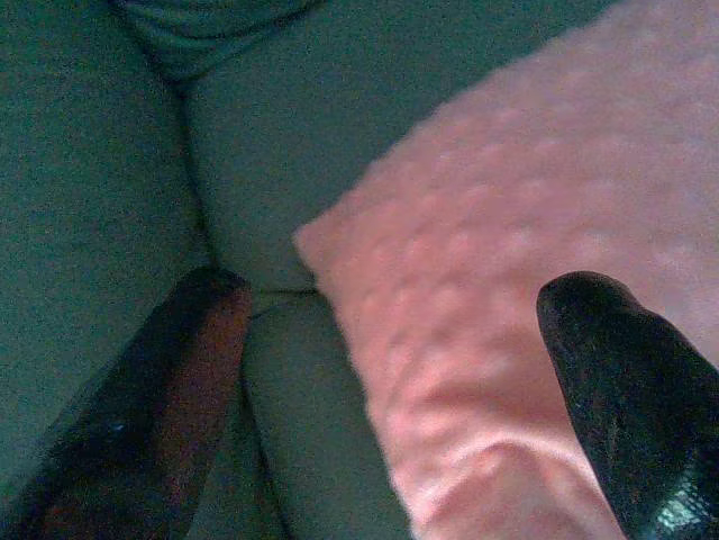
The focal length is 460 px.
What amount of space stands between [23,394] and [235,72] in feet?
0.994

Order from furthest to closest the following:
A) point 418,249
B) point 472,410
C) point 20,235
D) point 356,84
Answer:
point 356,84, point 20,235, point 418,249, point 472,410

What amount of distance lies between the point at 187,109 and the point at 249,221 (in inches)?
6.14

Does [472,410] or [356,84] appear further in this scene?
[356,84]

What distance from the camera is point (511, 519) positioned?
0.114 m

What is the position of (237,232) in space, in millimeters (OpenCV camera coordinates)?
(-95, -27, 340)

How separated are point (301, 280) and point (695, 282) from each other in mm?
226

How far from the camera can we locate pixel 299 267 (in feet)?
1.008

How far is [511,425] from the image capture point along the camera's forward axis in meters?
0.120

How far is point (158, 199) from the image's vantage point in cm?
33.1

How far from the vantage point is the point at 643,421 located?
0.066 meters

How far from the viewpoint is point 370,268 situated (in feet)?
0.652

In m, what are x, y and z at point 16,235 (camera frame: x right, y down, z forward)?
(-0.195, -0.019, 0.252)

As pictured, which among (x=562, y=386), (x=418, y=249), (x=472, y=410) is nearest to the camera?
(x=562, y=386)

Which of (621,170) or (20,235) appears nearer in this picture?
(621,170)

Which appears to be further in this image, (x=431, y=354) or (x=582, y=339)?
(x=431, y=354)

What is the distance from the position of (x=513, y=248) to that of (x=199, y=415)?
0.347 feet

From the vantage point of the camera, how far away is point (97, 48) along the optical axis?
1.185ft

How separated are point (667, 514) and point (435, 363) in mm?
84

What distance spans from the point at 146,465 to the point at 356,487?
199mm

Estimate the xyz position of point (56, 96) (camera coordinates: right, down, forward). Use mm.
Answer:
(-214, -120, 313)

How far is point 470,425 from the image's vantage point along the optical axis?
12.6 centimetres

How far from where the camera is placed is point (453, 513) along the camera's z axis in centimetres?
12.3
